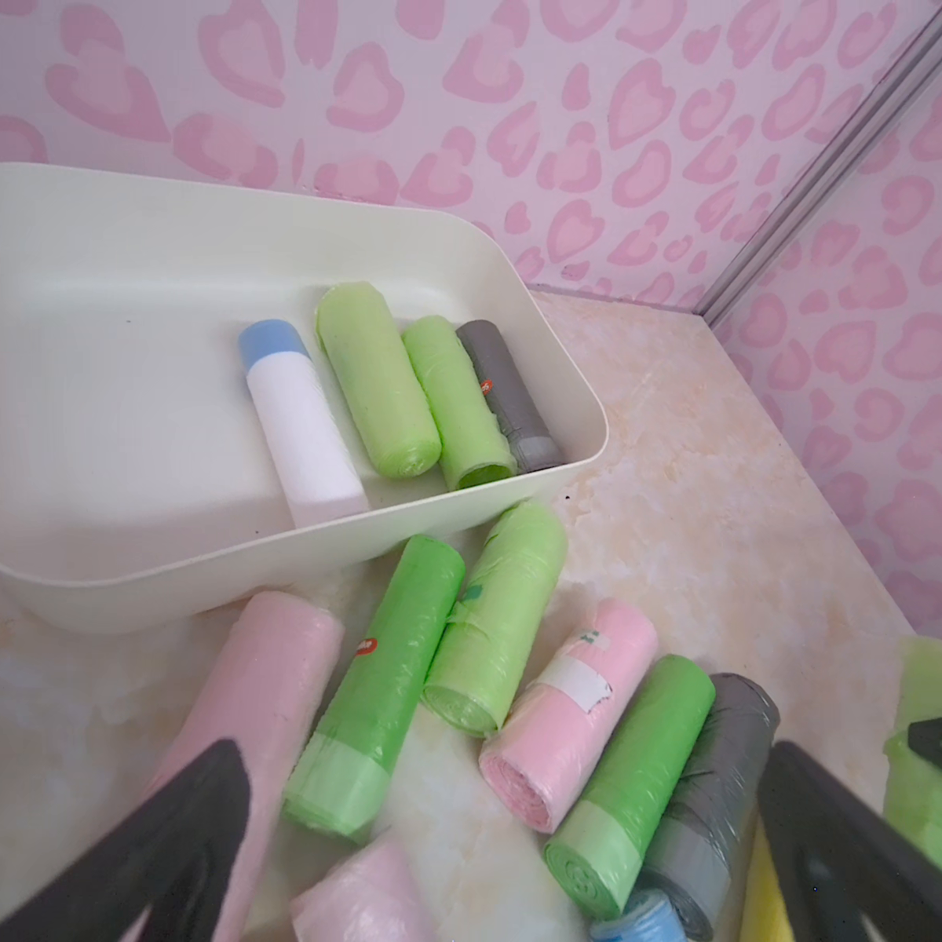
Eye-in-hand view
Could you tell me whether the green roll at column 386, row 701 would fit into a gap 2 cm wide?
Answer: no
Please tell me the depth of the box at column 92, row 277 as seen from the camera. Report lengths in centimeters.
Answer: 35.0 cm
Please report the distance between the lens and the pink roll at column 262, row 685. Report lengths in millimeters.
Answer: 238 mm
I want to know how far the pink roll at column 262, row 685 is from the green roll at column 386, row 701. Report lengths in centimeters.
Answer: 5.8 cm
